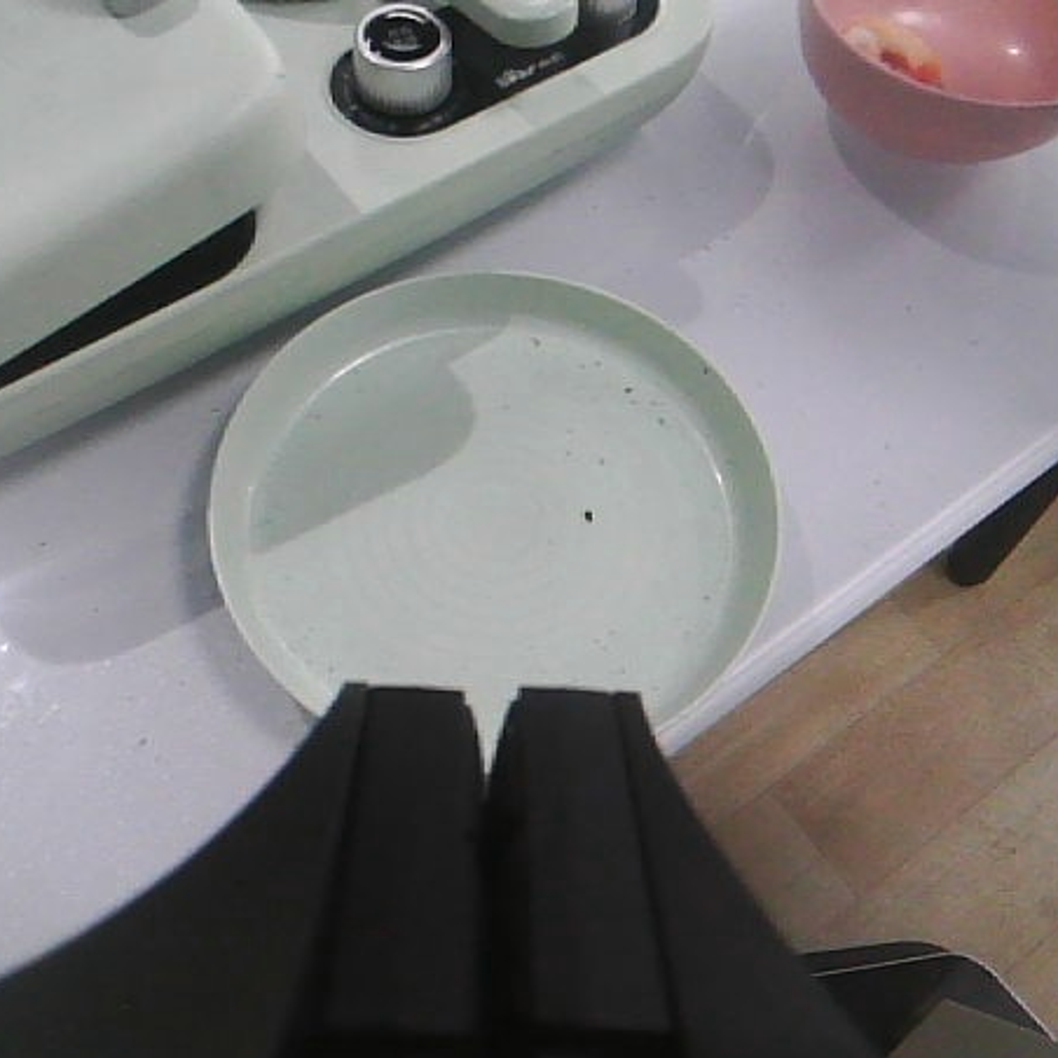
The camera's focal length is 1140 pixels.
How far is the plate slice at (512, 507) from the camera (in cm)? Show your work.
Real size ≈ 18.4 cm
Endpoints: (212, 529), (772, 489)
Apparent size = √((772 − 212)² + (529 − 489)²) = 561 px
Depth = focal length × real size ÷ apparent size = 1140 × 18.4 ÷ 561 = 37.4 cm
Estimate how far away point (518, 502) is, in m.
0.389
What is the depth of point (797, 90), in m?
0.497
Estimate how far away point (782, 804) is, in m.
1.140
